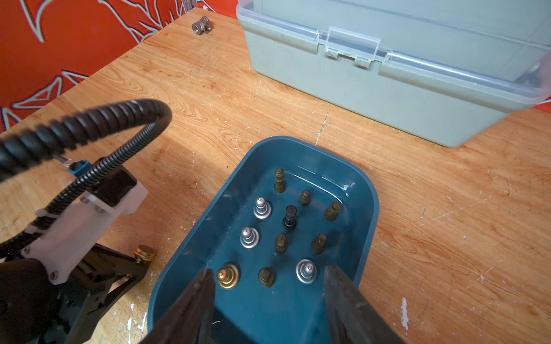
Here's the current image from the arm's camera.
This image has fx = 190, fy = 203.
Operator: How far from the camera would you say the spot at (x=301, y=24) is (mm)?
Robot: 299 mm
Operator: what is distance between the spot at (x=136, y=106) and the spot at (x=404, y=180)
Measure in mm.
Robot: 338 mm
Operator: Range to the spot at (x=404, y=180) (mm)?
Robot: 300 mm
